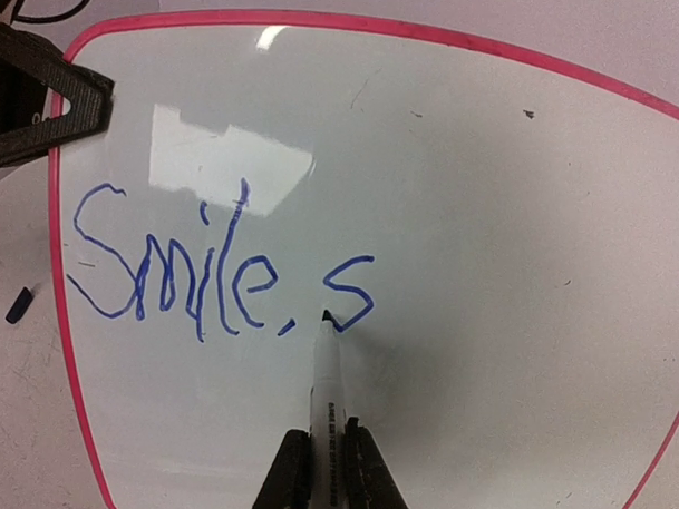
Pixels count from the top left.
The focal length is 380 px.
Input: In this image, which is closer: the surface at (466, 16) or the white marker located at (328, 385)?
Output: white marker located at (328, 385)
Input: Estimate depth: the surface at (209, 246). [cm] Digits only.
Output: 13.4
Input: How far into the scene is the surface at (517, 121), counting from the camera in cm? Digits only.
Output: 12.3
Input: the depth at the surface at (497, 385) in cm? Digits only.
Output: 14.8
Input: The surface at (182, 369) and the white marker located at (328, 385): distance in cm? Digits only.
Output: 7.4
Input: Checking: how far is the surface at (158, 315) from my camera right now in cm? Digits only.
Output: 14.1
